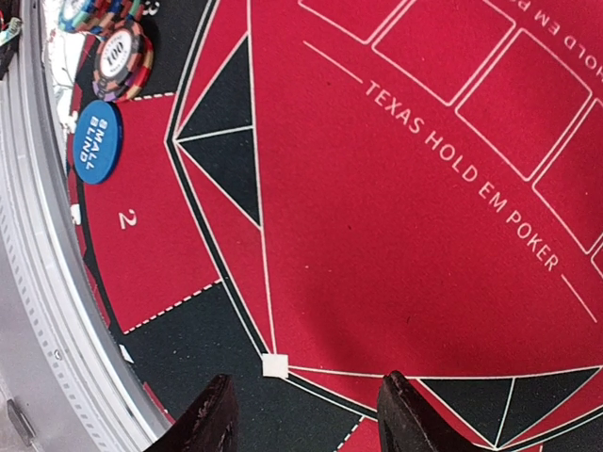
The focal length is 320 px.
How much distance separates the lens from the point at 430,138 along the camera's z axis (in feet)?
0.328

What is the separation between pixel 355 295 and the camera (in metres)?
0.115

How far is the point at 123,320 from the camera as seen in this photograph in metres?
0.163

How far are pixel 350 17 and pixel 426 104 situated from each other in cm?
4.4

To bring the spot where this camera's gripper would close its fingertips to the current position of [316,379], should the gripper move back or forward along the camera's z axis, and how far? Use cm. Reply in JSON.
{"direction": "forward", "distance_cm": 3.2}

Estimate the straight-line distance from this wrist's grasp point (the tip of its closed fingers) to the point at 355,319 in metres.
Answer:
0.034

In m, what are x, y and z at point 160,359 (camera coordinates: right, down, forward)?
(-0.080, 0.076, 0.157)

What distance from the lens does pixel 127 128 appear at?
0.145 metres

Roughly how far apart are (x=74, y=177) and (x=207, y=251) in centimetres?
11.5

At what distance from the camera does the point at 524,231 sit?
0.092m

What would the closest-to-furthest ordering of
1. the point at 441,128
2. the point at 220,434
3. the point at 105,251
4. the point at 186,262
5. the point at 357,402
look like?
1. the point at 220,434
2. the point at 441,128
3. the point at 357,402
4. the point at 186,262
5. the point at 105,251

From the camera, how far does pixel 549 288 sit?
9.0cm

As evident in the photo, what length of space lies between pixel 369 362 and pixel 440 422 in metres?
0.057

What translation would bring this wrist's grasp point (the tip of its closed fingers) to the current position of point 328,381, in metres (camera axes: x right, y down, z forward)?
(0.009, 0.014, 0.030)

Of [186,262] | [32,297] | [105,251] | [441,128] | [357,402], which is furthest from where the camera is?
[32,297]

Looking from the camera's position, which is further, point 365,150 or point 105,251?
point 105,251

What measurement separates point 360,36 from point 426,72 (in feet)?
0.091

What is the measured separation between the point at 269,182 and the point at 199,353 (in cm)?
9.3

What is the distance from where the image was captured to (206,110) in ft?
0.418

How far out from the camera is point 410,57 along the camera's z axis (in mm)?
98

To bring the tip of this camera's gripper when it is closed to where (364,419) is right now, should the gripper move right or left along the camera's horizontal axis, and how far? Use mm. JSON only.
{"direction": "right", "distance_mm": 25}

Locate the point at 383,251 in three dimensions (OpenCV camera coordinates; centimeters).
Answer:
(2.8, 1.0, 11.0)

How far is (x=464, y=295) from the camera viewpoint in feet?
0.333

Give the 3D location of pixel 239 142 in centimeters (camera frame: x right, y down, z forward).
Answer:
(-2.5, -3.2, 12.4)

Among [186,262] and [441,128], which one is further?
[186,262]

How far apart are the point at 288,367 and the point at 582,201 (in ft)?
0.439
